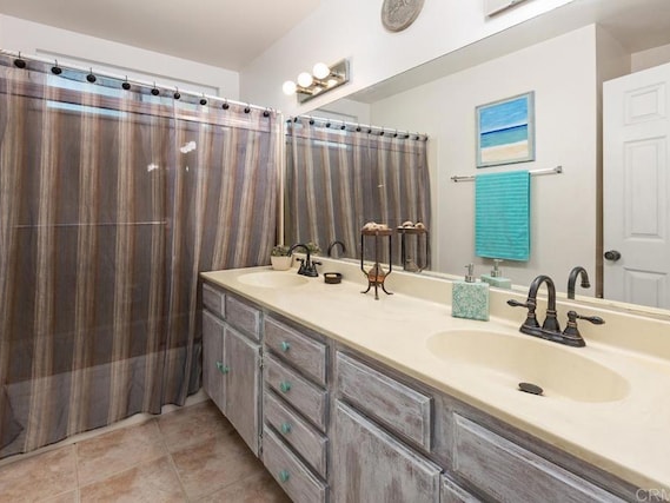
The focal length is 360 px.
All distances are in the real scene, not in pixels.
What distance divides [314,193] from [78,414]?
5.89 feet

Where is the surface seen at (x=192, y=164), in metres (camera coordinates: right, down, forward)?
(-0.85, -0.52, 2.07)

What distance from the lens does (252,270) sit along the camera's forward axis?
223cm

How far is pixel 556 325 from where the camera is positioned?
3.46ft

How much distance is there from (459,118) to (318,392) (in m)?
1.17

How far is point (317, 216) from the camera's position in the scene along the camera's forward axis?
2.27m

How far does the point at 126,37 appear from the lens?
240 centimetres

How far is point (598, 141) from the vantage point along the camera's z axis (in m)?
1.09

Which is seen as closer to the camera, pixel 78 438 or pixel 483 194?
pixel 483 194

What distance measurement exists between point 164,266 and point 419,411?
1700mm

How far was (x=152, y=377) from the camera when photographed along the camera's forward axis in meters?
2.02

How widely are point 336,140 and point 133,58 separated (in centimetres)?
171

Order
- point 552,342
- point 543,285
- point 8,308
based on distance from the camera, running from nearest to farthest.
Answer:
point 552,342, point 543,285, point 8,308

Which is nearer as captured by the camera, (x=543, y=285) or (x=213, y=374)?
(x=543, y=285)

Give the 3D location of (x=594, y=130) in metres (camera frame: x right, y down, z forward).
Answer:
(0.77, -0.36, 1.09)

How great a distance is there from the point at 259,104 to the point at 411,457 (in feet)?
8.66

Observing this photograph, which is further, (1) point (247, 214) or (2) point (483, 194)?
(1) point (247, 214)

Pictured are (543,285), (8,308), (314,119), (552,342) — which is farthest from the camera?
(314,119)

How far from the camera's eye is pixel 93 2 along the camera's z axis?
2021mm

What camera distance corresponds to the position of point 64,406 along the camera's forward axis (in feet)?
5.86

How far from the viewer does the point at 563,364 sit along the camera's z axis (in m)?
0.97

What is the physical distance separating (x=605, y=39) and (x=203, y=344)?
2.25 meters

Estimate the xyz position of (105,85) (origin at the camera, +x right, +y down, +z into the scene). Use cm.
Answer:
(-119, -86, 179)
